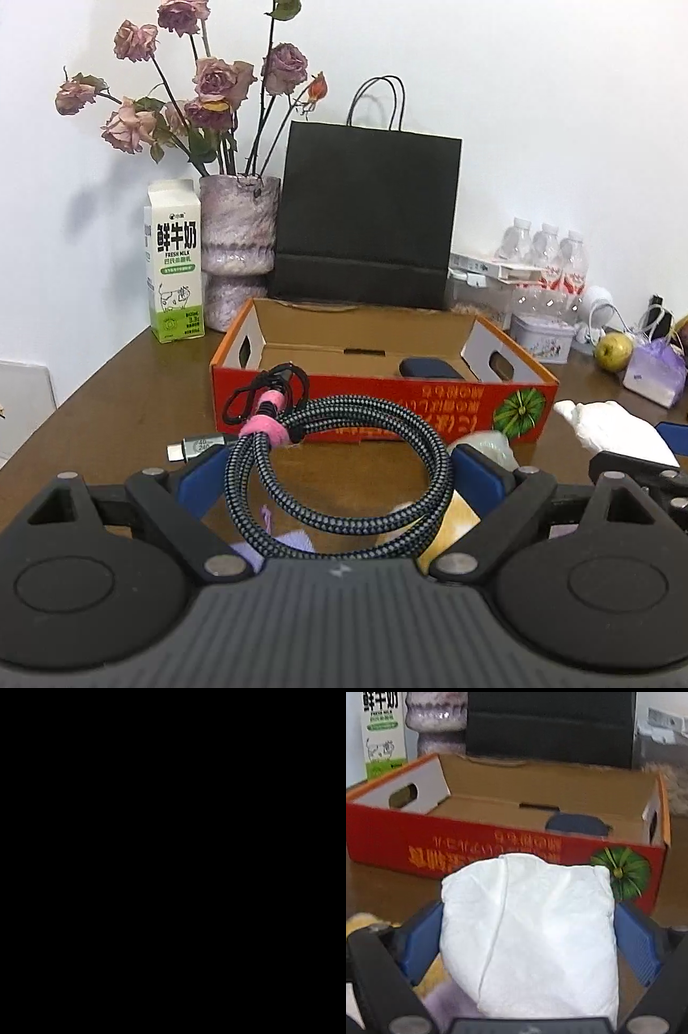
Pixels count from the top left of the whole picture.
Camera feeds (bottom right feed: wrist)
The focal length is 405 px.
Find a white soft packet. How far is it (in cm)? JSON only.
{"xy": [524, 888], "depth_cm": 12.8}
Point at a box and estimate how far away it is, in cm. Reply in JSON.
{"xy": [475, 850], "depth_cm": 35.8}
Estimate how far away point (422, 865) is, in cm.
38.4
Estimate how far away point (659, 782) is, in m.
0.47
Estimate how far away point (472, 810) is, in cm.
56.1
